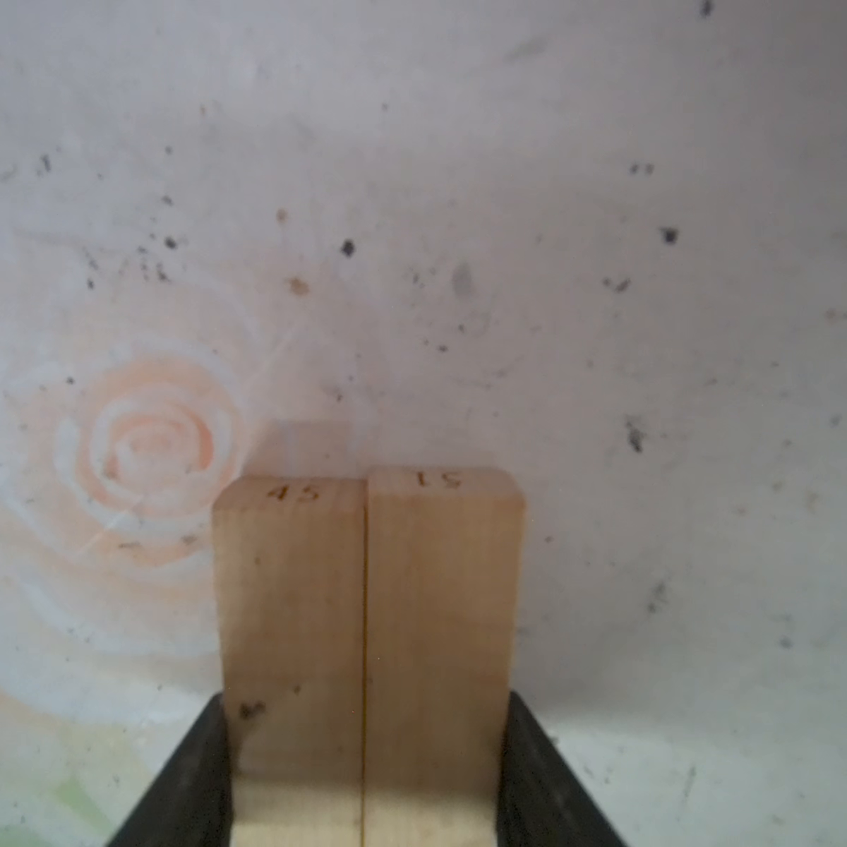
the plank @ (446, 516) camera range = 75 millimeters
shift to point the gripper at the plank @ (446, 516) = 14 millimeters to the right; 45 millimeters up
